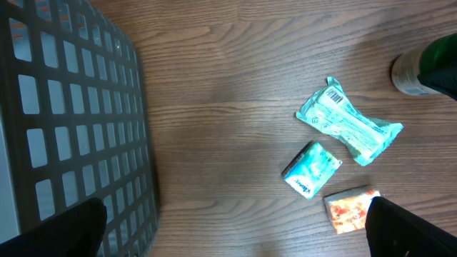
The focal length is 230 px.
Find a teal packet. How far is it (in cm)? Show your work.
Pixel: (367, 134)
Endpoints: (313, 94), (385, 148)
Apparent size = sqrt((385 - 313)^2 + (148 - 94)^2) = 90 px
Physical size ≈ 12.4 cm
Depth = focal length * physical size / apparent size = 230 * 12.4 / 90 = 31.7 cm
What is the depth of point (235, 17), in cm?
36.4
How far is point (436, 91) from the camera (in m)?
0.29
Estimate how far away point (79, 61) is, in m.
0.20
